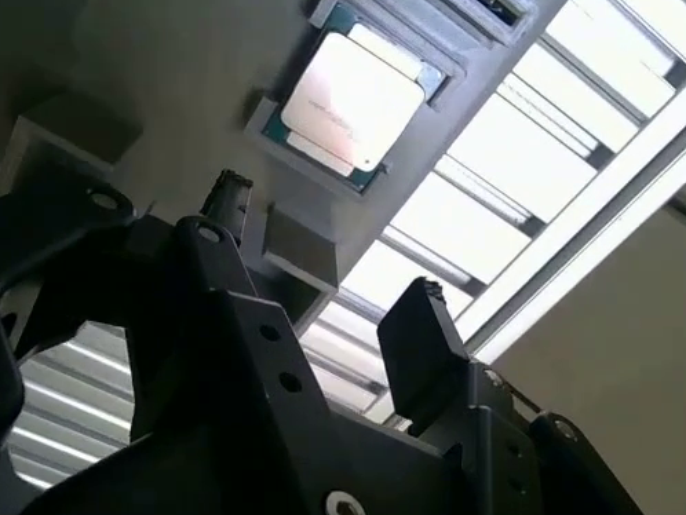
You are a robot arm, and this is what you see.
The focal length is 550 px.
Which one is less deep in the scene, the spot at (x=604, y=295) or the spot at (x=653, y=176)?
The spot at (x=653, y=176) is in front.
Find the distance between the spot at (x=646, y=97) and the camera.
Close to 9.0 inches.
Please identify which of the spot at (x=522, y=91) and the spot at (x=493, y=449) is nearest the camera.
Should be the spot at (x=493, y=449).
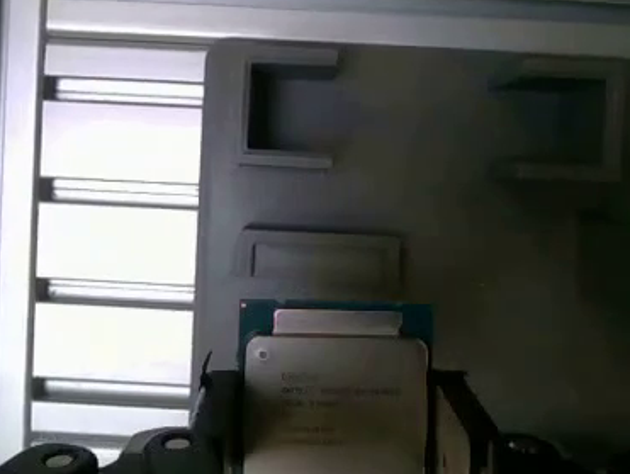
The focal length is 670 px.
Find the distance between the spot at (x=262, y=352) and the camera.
Close to 6.2 inches.
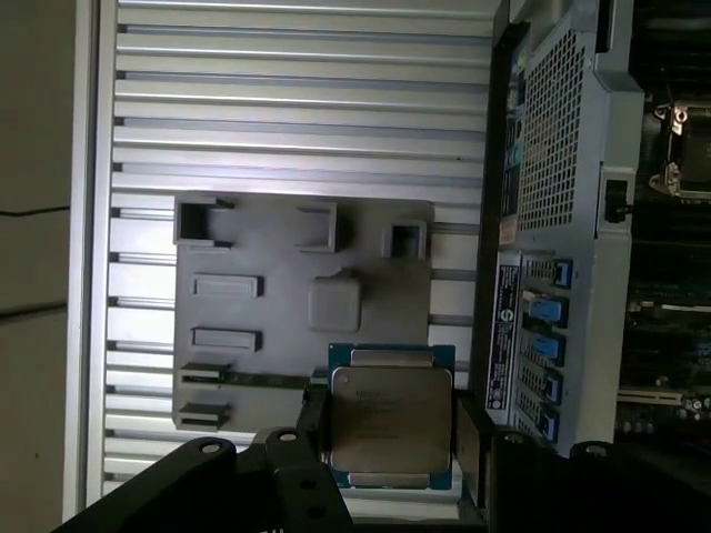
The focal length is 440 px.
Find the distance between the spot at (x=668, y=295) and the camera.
Close to 13.8 inches.
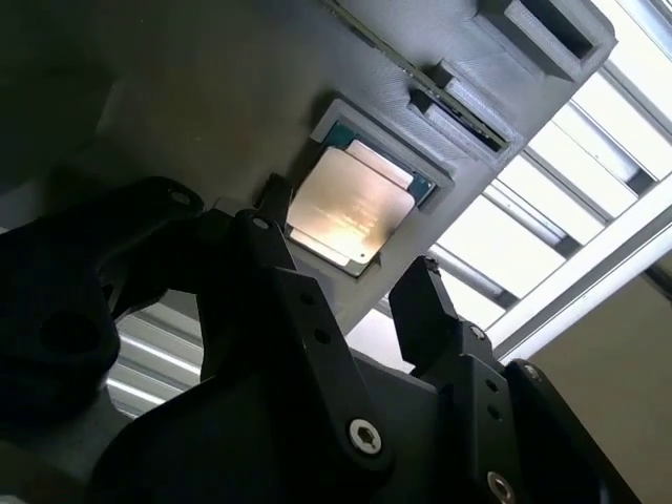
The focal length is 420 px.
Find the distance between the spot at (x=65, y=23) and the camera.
Close to 5.6 inches.
